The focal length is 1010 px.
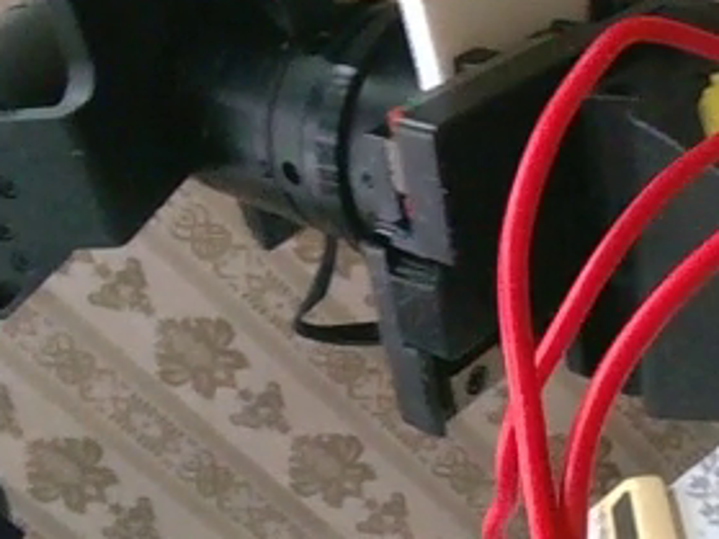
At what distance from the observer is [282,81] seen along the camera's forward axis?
23.0 centimetres

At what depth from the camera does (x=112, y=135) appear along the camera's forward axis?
9.72 inches

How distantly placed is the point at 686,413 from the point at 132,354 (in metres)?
0.649

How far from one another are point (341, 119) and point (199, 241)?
0.543 m

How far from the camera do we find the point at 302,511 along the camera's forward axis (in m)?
0.819

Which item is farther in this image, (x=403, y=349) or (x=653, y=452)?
(x=653, y=452)

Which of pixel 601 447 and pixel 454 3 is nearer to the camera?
pixel 454 3

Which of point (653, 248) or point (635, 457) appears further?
point (635, 457)

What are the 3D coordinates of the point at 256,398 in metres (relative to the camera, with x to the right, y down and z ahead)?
(-0.074, 0.097, 0.786)

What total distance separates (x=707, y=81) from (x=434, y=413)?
0.250 ft

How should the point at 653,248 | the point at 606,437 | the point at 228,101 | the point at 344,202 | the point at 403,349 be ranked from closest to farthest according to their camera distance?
1. the point at 653,248
2. the point at 403,349
3. the point at 344,202
4. the point at 228,101
5. the point at 606,437

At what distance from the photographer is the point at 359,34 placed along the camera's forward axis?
223 millimetres

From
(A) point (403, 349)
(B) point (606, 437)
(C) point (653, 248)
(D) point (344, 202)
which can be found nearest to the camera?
(C) point (653, 248)

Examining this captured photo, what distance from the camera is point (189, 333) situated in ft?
2.530

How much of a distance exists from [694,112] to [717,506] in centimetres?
56.7

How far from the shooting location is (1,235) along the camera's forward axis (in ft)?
0.882

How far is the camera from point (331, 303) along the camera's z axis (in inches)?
29.70

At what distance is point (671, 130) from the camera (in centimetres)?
14.8

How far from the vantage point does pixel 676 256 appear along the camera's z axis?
0.508 ft

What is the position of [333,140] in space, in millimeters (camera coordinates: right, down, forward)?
(-5, -27, 213)

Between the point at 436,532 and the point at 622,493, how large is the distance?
0.589 ft

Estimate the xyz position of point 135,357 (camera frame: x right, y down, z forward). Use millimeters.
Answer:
(-160, 64, 780)
